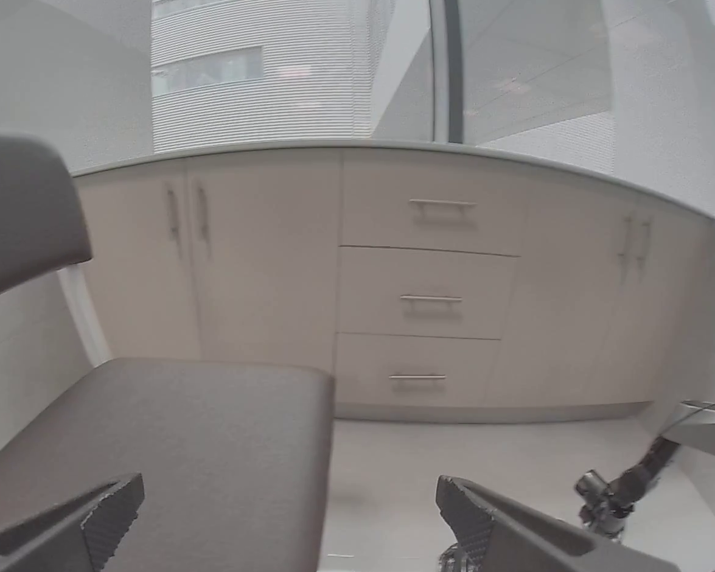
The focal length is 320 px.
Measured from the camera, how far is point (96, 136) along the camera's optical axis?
737mm

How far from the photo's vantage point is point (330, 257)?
0.745m

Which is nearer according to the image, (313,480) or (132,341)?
(313,480)

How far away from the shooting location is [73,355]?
0.672 meters

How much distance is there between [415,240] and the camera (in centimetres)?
74.6

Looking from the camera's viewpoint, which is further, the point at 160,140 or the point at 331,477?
the point at 160,140

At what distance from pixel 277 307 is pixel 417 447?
57.3cm

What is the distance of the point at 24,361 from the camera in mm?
491

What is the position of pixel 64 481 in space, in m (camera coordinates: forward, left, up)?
(0.166, 0.254, -0.172)

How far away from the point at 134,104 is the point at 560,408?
1870 millimetres

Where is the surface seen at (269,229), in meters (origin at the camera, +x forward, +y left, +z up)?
(0.715, 0.201, 0.136)

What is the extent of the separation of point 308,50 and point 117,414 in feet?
4.210

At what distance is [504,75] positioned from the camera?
1.054 meters

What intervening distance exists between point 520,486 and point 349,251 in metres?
0.775

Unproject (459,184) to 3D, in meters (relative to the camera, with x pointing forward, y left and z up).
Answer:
(0.714, -0.235, 0.231)

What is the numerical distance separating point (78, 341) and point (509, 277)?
1223 mm

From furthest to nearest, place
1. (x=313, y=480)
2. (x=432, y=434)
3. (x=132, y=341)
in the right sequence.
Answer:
(x=432, y=434) > (x=132, y=341) > (x=313, y=480)

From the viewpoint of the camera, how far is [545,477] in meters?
0.765

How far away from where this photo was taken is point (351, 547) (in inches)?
21.34

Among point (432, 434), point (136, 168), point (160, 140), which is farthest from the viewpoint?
point (160, 140)

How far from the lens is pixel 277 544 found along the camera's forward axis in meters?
0.174

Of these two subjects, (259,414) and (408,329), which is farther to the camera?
(408,329)

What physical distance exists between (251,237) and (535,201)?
684 mm
